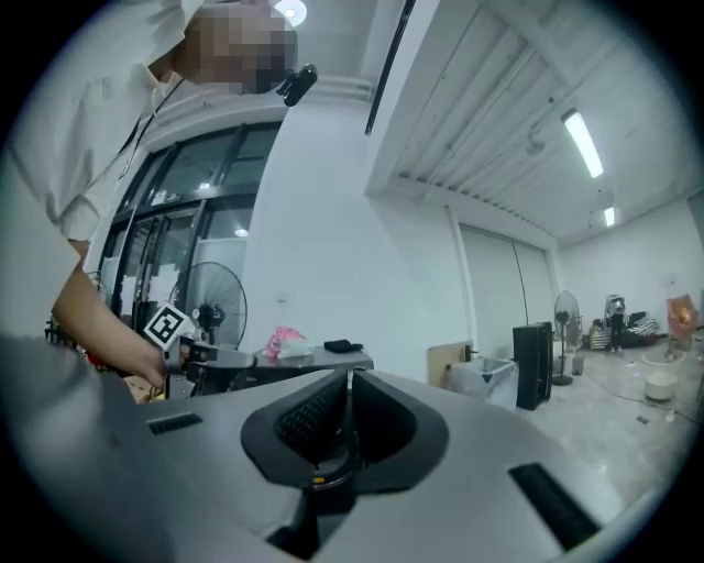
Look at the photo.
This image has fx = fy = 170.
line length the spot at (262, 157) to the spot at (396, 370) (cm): 361
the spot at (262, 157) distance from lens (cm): 220
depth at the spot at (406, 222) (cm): 182
